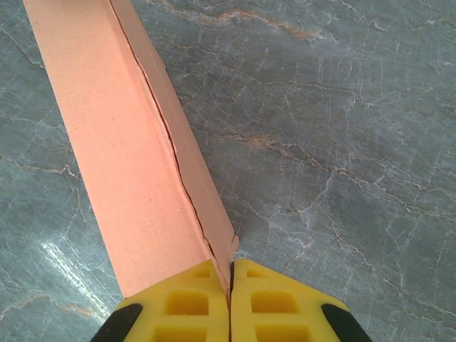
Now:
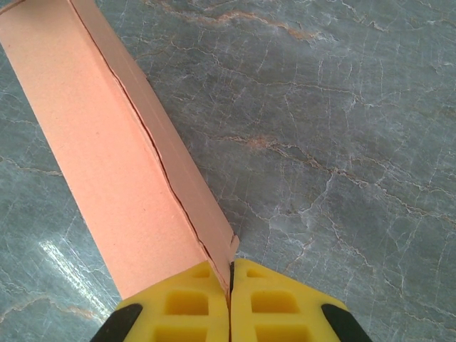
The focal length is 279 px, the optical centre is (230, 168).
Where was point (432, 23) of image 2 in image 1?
[431, 23]
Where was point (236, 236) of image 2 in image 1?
[236, 236]
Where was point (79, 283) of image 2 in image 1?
[79, 282]
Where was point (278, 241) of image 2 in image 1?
[278, 240]
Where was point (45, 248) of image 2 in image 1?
[44, 246]
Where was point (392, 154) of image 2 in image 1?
[392, 153]
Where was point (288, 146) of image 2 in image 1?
[288, 145]
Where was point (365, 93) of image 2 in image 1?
[365, 93]
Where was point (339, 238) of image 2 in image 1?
[339, 237]
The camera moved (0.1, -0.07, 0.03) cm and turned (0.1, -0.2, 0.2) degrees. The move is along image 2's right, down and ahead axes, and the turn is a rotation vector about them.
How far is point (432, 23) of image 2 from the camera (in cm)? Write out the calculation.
In image 1: (431, 23)
Lens distortion: small
With the camera's turn undone = (431, 23) rotated by (-0.1, 0.2, -0.2) degrees = (432, 23)
Shift in x = 432 - 432 = 0 px, too small to triangulate
Depth ~ 22.8 cm
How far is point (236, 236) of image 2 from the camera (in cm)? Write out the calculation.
In image 1: (236, 236)
Lens distortion: small
With the camera's turn undone = (236, 236) rotated by (-0.1, 0.2, -0.2) degrees = (237, 236)
Shift in x = 237 - 236 = 1 px, too small to triangulate
Depth ~ 20.5 cm
